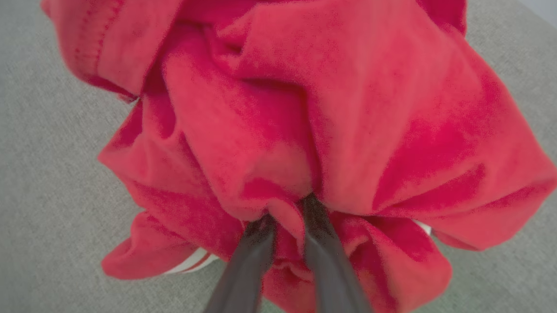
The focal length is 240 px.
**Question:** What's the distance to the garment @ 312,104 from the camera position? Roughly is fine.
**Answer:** Approximately 6 centimeters.

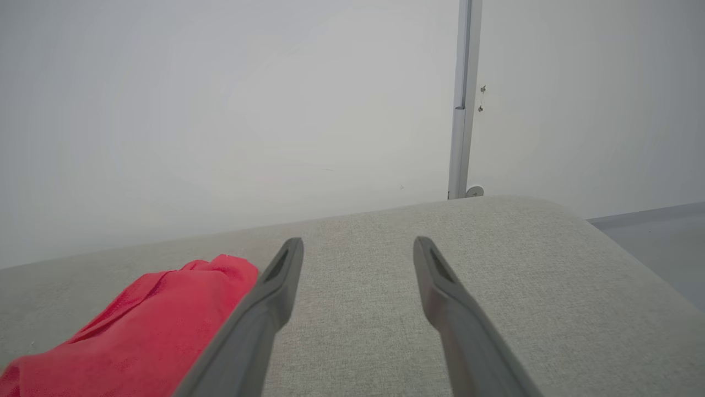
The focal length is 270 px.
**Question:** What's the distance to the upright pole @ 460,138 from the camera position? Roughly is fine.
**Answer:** Approximately 59 centimeters.

